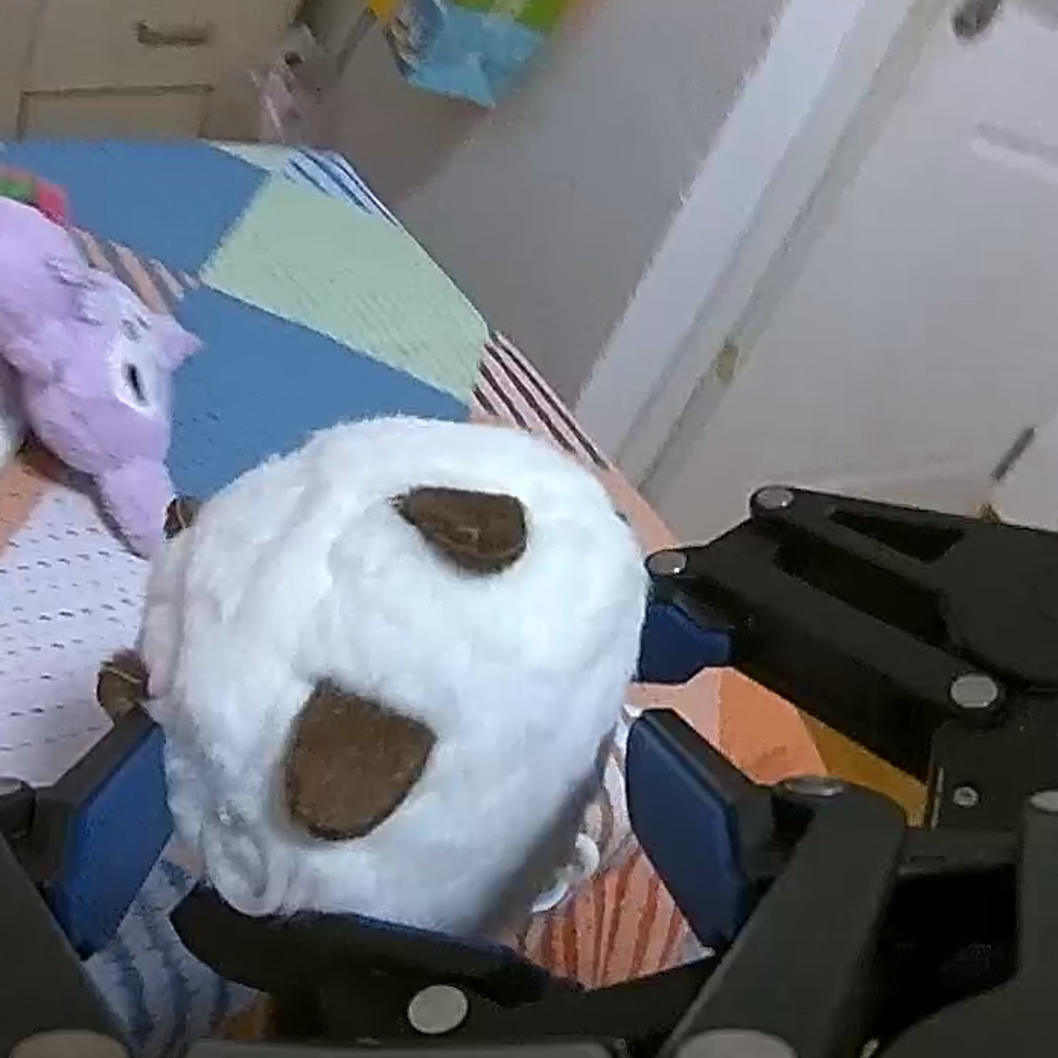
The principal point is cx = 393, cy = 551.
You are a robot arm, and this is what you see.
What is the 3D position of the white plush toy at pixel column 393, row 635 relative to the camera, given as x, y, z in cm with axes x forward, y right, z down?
(14.2, 0.0, 2.1)
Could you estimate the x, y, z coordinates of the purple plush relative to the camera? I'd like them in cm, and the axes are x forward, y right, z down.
(33.5, -9.5, -3.8)
